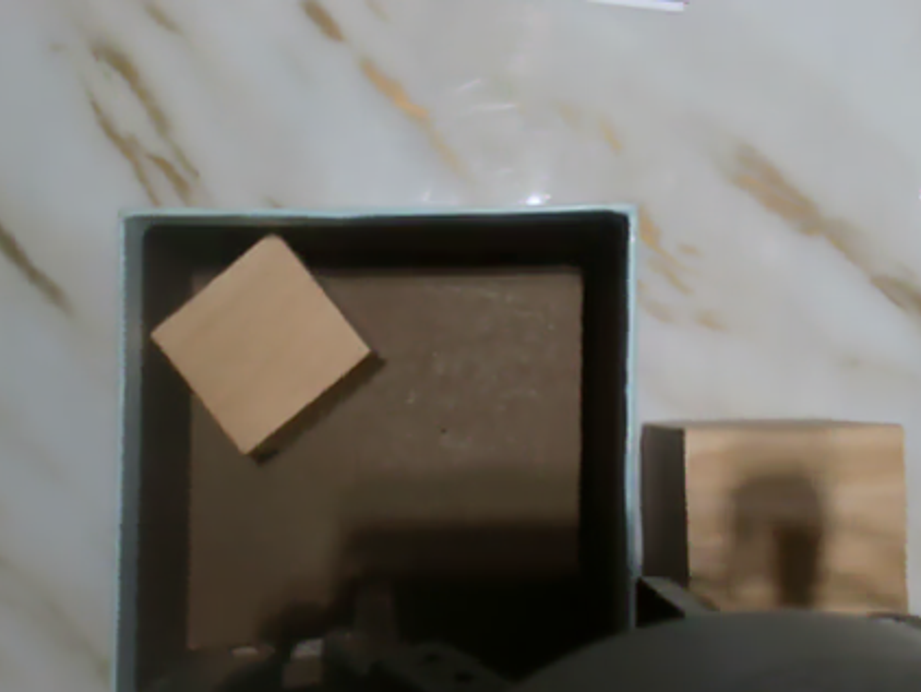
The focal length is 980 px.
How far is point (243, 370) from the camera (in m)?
0.299
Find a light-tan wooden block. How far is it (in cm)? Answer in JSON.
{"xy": [262, 346], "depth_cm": 29.8}
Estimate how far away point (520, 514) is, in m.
0.342
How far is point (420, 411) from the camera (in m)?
0.345
